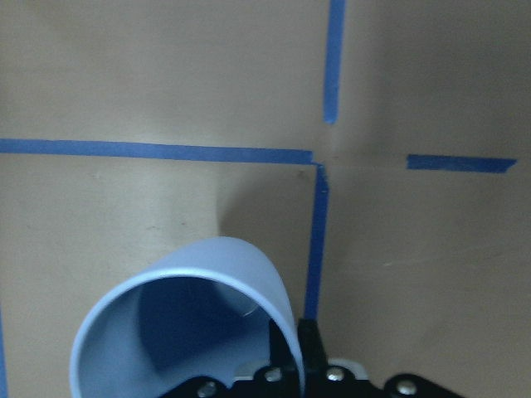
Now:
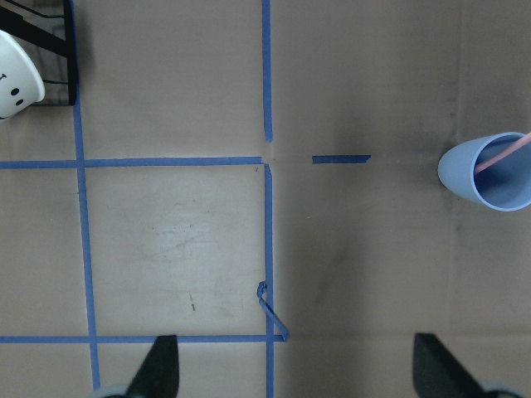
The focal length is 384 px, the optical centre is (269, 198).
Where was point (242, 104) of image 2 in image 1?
[284, 47]
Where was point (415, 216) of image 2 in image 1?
out of view
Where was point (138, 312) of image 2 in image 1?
out of view
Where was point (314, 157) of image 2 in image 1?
[410, 158]
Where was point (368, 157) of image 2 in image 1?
[512, 163]
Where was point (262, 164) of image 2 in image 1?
[313, 165]
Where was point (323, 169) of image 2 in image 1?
[424, 180]
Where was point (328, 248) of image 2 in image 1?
[419, 319]
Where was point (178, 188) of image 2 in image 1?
[156, 200]
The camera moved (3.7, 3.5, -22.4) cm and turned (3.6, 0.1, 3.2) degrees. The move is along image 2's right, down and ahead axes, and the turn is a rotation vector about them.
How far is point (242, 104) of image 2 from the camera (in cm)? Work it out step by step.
Same point in image 1: (284, 47)
Lens distortion: small
Corrected for the turn = (284, 47) rotated by (-3.6, -0.1, -3.2) degrees = (275, 74)
Parallax in x = 275 - 242 = 33 px
Pixels from centre = 275 - 269 = 6 px
Depth = (focal length * move right - pixels from centre * move ahead) / parallax = (384 * 3.7 - 6 * (-22.4)) / 33 = (1420.8 - (-134.4)) / 33 = 1555.2 / 33 = 47.1 cm
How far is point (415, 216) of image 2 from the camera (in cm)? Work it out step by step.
Same point in image 1: out of view, so can't triangulate
Depth by eye ≈ 49.3 cm
